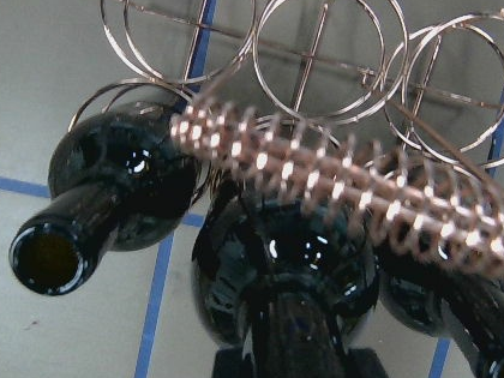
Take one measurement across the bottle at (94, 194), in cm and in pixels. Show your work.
True size ≈ 6.2 cm
Opposite edges: (62, 138), (127, 250)
Apparent size = √((127 - 62)² + (250 - 138)²) = 129 px
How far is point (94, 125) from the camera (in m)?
0.26
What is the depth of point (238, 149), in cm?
16.5
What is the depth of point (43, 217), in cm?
17.9
